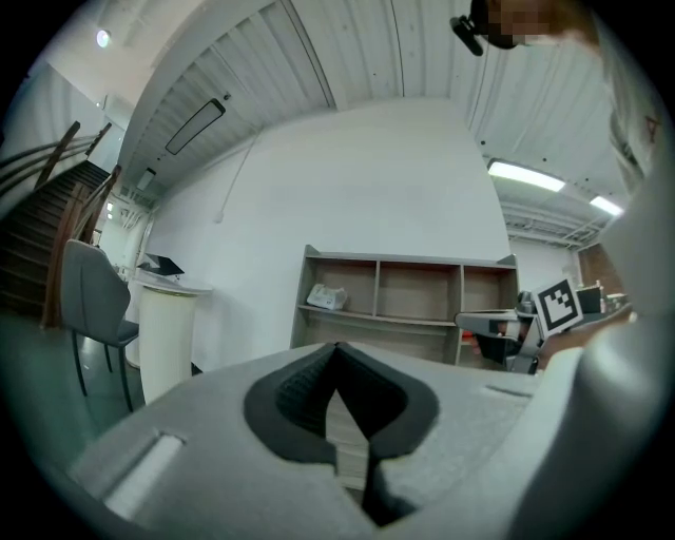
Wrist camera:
What's the depth to pixel [226, 326]? I need it in inches. Round it. 35 in
How far off is pixel [439, 185] from whoever took this picture? I need it in inches. Round it. 28 in
Pixel [300, 249] and pixel [409, 373]: which one is nearer to the camera? pixel [409, 373]
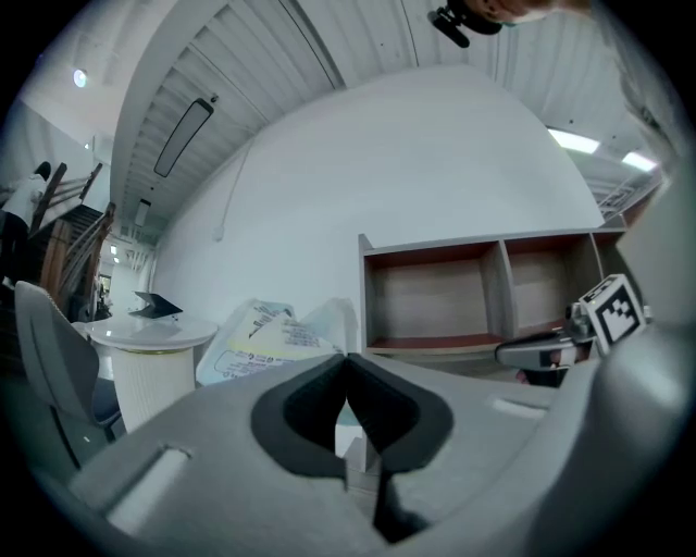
What's the depth to pixel [454, 368]? I need it in inches. Round it. 14 in
How far off is pixel [265, 269] from whoever took this picture? I need it in inches. Round it. 27 in
Pixel [357, 251] and pixel [363, 329]: which one is nearer to the camera? pixel [363, 329]
